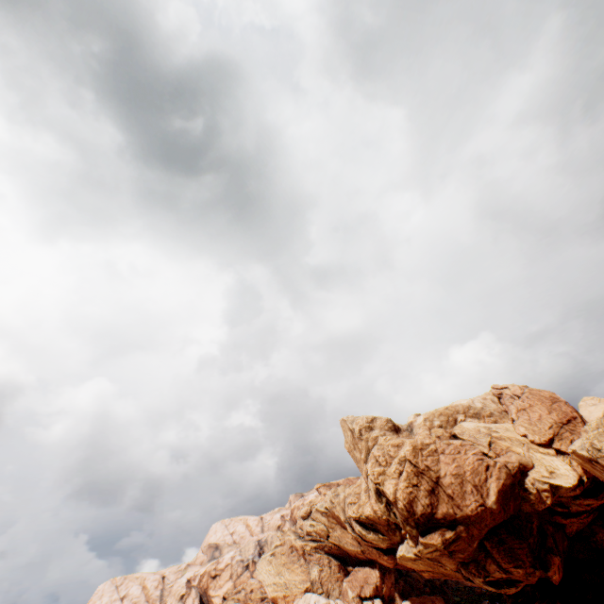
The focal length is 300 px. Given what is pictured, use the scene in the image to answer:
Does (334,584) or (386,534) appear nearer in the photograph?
(386,534)

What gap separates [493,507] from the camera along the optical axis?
45.9m

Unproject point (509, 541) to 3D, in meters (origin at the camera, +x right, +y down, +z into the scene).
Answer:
(33.85, 39.09, 49.34)

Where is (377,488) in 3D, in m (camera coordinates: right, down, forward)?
(13.96, 34.25, 55.50)

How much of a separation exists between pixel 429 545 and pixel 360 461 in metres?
22.5

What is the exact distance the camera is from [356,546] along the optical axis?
74.9 metres

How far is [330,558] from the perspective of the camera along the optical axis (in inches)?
3088

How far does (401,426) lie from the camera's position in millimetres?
71000

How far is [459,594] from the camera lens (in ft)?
248

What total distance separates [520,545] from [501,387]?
102 feet

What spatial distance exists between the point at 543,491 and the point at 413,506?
67.8ft

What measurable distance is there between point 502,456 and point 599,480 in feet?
48.5

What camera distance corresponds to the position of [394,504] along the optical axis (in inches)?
1983

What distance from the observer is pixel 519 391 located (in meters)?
64.4

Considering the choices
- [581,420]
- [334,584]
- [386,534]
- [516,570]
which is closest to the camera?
[516,570]

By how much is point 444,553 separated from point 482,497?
44.8 feet

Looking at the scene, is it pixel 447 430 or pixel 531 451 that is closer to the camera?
pixel 531 451

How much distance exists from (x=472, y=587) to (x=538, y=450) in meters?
52.7

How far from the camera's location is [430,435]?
61.9m

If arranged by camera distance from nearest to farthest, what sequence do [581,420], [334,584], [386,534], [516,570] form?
[516,570]
[581,420]
[386,534]
[334,584]

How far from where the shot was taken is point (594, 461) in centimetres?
4366

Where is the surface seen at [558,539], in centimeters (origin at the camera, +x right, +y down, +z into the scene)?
(4181, 3873, 4928)
